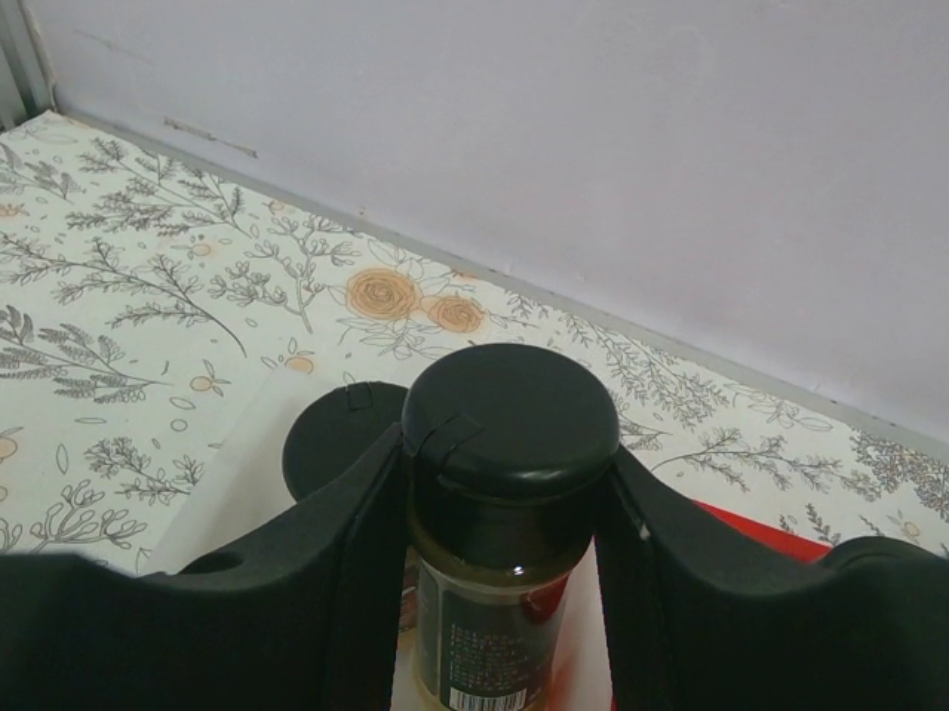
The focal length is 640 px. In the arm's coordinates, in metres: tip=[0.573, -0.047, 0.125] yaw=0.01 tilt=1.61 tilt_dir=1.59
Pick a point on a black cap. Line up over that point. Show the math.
Black cap: at (512, 419)
Where the gripper would land: (505, 442)
Offset right in the picture: about -0.005 m
Offset up in the picture: about -0.017 m, after correcting for the viewing angle (in raw pixels, the point is above the landing spot)
Picture right, in the arm's axes = (cos(yaw), sin(yaw)) = (cos(0.01), sin(0.01)) = (1.000, 0.010)
Picture up, in the arm's axes = (-sin(yaw), cos(yaw)) = (-0.010, 1.000)
Move = offset right * picture right + offset up * picture up = -0.005 * (1.000, 0.010) + (-0.017) * (-0.010, 1.000) = (-0.005, -0.017) m
Target = tip + move = (0.573, -0.047) + (-0.005, -0.017) = (0.568, -0.064) m
Length of the move = sqrt((-0.005)^2 + (-0.017)^2) = 0.018 m
Lined up already (within 0.02 m)? 0.018 < 0.02, so yes
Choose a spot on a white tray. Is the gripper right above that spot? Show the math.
White tray: at (239, 491)
Where the gripper would land: (505, 442)
Offset right in the picture: about -0.082 m
Offset up in the picture: about 0.045 m, after correcting for the viewing angle (in raw pixels, the point is below the landing spot)
Picture right, in the arm's axes = (cos(yaw), sin(yaw)) = (cos(0.01), sin(0.01)) = (1.000, 0.010)
Picture up, in the arm's axes = (-sin(yaw), cos(yaw)) = (-0.010, 1.000)
Move = offset right * picture right + offset up * picture up = -0.082 * (1.000, 0.010) + 0.045 * (-0.010, 1.000) = (-0.082, 0.044) m
Target = tip + move = (0.573, -0.047) + (-0.082, 0.044) = (0.491, -0.003) m
Length of the move = sqrt((-0.082)^2 + 0.044^2) = 0.093 m
Lined up (within 0.02 m)? 0.093 >= 0.02, so no
